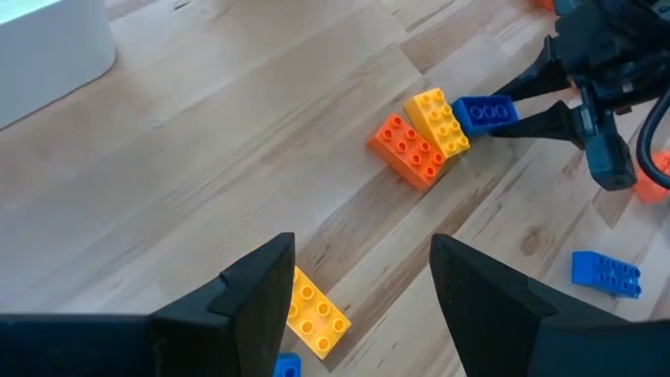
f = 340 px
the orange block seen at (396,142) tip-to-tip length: 63 mm
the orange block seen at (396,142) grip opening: 37 mm
